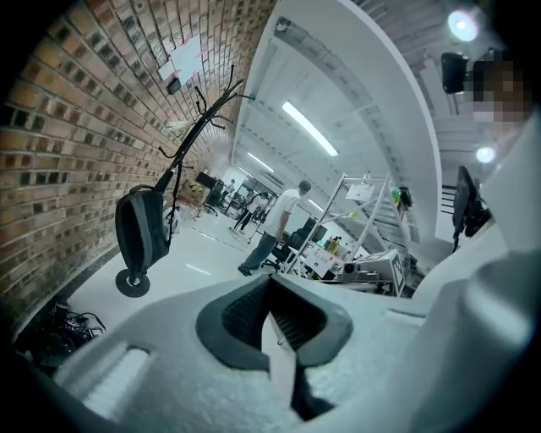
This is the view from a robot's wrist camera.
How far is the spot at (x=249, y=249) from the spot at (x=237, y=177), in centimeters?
267.6 cm

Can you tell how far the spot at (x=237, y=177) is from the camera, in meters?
4.418 m

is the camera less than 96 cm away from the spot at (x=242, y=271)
No

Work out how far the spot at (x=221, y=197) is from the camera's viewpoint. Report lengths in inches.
168.5 in

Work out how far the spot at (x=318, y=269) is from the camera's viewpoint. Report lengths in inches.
45.1 in

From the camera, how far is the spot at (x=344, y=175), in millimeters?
1471 mm

